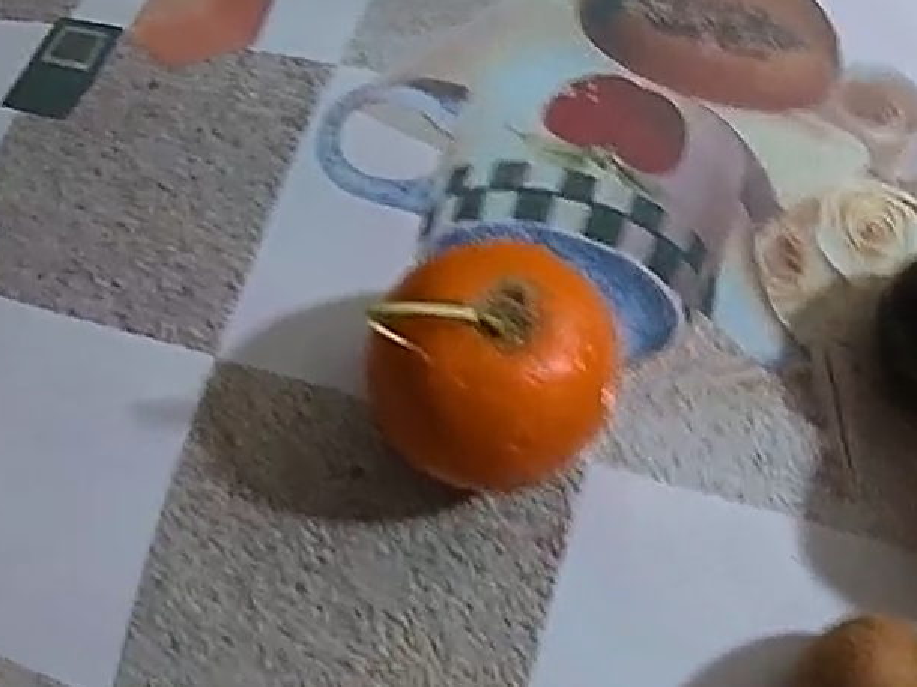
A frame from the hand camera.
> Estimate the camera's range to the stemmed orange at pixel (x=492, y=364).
12.1 cm.
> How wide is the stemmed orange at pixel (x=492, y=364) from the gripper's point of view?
3.7 cm.
